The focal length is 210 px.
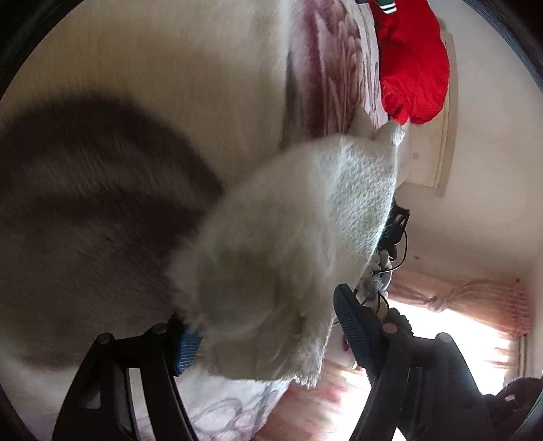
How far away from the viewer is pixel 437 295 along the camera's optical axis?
52.08 inches

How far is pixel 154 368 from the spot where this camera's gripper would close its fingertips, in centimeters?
8.9

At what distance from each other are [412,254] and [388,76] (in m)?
1.991

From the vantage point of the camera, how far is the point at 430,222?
1.581 metres

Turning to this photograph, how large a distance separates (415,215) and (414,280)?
0.619m

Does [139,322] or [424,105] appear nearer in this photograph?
[139,322]

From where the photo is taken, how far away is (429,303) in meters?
1.272

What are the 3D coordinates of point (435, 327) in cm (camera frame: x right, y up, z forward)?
(138.3, -81.3, 121.3)

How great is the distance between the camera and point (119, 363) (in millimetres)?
54

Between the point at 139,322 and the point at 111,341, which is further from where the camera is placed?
the point at 139,322

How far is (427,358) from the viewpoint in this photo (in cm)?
5.3

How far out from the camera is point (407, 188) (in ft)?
5.075

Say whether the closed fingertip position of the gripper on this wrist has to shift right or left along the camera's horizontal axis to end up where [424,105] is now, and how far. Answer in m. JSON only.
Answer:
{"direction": "right", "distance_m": 0.765}

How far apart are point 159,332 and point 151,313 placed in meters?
0.051

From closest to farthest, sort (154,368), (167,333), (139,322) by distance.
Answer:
(154,368), (167,333), (139,322)

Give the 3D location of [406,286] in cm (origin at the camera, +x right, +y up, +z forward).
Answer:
(117.4, -47.9, 149.8)

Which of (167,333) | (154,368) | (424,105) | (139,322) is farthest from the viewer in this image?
(424,105)

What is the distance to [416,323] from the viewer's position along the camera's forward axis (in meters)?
1.320

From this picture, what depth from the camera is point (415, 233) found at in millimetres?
1770

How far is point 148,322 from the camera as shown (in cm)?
11.1

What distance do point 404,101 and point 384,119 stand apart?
16.3cm

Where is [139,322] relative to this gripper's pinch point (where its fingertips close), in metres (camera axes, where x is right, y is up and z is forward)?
(-0.085, -0.025, -0.025)

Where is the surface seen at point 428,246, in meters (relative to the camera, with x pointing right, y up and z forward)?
(1.660, -0.157, 1.742)

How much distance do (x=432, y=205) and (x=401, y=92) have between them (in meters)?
1.274

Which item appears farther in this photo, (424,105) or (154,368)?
(424,105)
